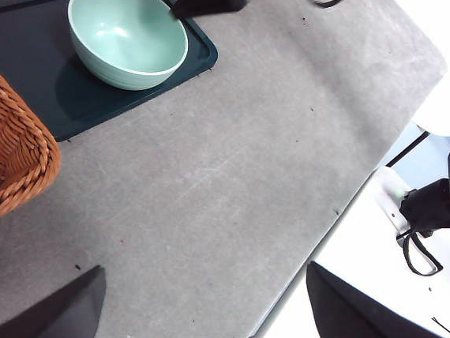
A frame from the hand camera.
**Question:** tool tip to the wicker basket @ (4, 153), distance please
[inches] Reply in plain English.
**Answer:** Straight-line range from the fingertips to the wicker basket: 9.6 inches.

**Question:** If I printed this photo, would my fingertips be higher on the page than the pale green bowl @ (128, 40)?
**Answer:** No.

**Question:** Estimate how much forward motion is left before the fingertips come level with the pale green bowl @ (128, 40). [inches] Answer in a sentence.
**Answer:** Looking down the gripper's axis, the fingertips are behind the pale green bowl by 13.8 inches.

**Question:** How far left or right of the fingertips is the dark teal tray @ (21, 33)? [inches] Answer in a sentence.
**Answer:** The left/right displacement of the dark teal tray relative to the tool tip is 7.5 inches to the left.

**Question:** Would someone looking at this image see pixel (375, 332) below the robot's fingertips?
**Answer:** Yes.

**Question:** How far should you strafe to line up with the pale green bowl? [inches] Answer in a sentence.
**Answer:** Centering the tool tip on the pale green bowl calls for a sideways translation of 3.7 inches to the left.

